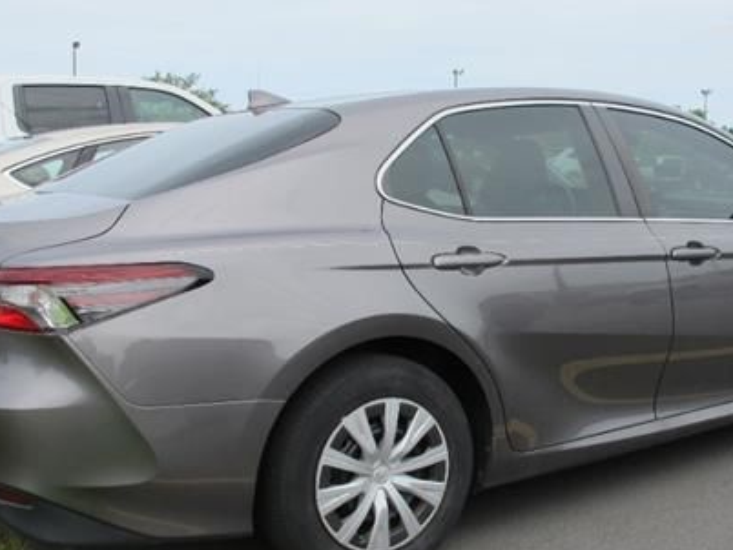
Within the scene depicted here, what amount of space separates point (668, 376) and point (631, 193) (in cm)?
70

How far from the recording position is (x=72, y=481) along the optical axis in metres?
2.94

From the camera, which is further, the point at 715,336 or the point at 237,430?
the point at 715,336

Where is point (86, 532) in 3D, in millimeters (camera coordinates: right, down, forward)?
(-762, 704, 2995)

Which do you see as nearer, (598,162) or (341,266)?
(341,266)

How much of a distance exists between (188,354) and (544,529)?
1.57 meters

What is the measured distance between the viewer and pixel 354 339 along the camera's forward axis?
321cm

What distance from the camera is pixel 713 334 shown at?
4136mm

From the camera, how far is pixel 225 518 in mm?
3118

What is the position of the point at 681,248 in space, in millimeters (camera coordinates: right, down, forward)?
(1190, -102, 4056)

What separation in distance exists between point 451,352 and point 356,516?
1.95 ft

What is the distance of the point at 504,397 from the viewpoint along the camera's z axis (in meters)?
3.55

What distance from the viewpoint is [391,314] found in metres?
3.28

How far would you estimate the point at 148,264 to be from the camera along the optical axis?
9.86 ft

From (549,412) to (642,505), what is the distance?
650mm

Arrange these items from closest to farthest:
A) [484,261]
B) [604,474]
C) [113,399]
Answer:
[113,399], [484,261], [604,474]

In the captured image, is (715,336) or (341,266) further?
(715,336)

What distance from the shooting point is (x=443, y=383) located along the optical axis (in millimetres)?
3454

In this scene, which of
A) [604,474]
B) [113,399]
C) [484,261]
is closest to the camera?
[113,399]

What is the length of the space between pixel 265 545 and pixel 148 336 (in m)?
1.14

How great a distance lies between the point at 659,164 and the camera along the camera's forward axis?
4235 millimetres

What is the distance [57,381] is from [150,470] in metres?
0.34

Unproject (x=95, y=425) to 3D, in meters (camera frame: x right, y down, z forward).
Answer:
(-0.72, 0.40, 2.92)
